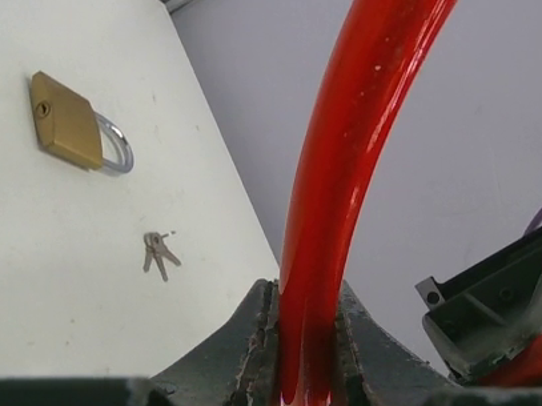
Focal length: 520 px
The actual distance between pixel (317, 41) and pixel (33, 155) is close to 49.1 centimeters.
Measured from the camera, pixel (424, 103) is 70.8 centimeters away.
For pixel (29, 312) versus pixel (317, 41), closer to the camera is pixel (29, 312).
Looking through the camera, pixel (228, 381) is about 7.5 centimeters away.
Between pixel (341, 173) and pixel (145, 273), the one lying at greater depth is pixel (145, 273).
